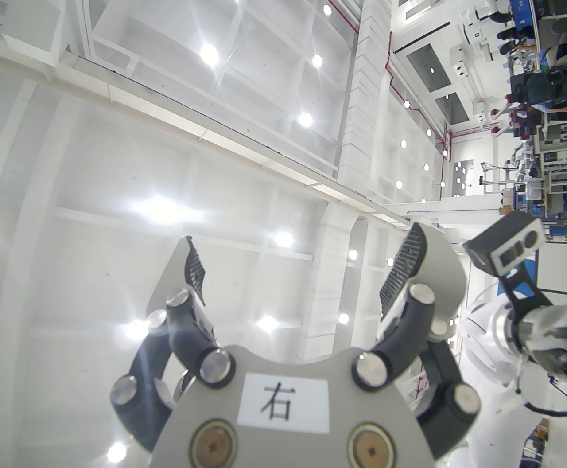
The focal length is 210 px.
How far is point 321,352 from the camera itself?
3.129m

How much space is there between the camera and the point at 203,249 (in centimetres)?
234.4
